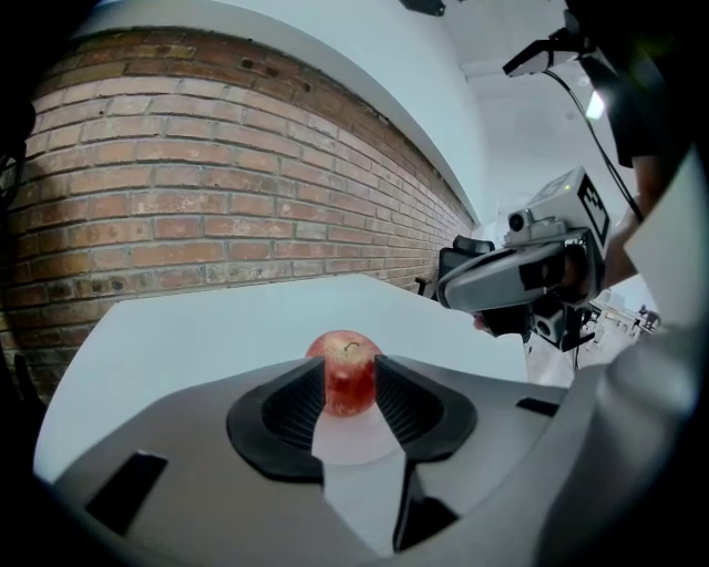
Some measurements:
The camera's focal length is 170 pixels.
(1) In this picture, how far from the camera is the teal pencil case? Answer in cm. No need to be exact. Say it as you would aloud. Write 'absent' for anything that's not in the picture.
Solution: absent
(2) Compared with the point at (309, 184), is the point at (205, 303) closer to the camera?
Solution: Yep.
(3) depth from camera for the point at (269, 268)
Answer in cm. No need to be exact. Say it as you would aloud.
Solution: Forty-four centimetres.
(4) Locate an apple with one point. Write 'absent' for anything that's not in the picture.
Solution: (351, 373)
